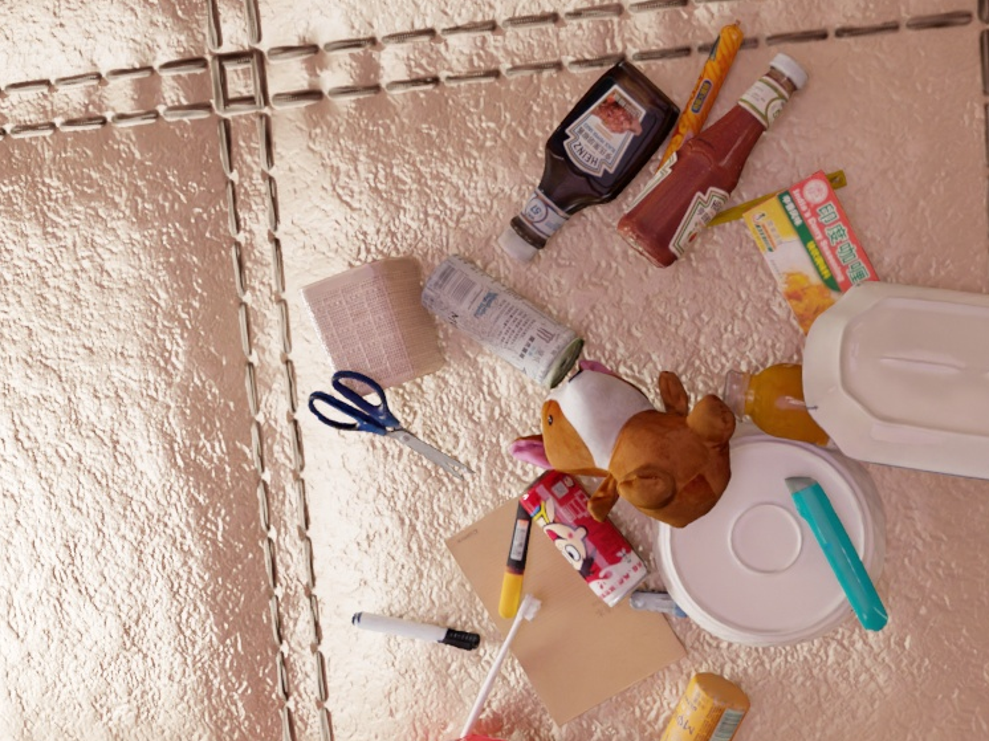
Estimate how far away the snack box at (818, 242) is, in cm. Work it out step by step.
Opposite edges: (754, 200), (816, 318)
True size parallel to the image plane ≈ 11.3 cm
Size in the image = sqrt((816 - 754)^2 + (318 - 200)^2) = 133 px
Focal length ≈ 1220 px
Distance from the camera = focal length * true size / size in the image = 1220 * 11.3 / 133 = 103.7 cm
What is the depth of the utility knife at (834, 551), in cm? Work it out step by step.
Opposite edges: (796, 476), (882, 629)
True size parallel to the image plane ≈ 14.9 cm
Size in the image = sqrt((882 - 796)^2 + (629 - 476)^2) = 176 px
Distance from the camera = focal length * true size / size in the image = 1220 * 14.9 / 176 = 103.3 cm
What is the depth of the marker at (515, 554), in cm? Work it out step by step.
Opposite edges: (523, 504), (503, 618)
True size parallel to the image plane ≈ 10.9 cm
Size in the image = sqrt((523 - 503)^2 + (618 - 504)^2) = 116 px
Distance from the camera = focal length * true size / size in the image = 1220 * 10.9 / 116 = 114.6 cm
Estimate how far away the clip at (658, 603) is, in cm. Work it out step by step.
Opposite edges: (629, 603), (687, 615)
True size parallel to the image plane ≈ 5.5 cm
Size in the image = sqrt((687 - 629)^2 + (615 - 603)^2) = 59 px
Distance from the camera = focal length * true size / size in the image = 1220 * 5.5 / 59 = 113.7 cm
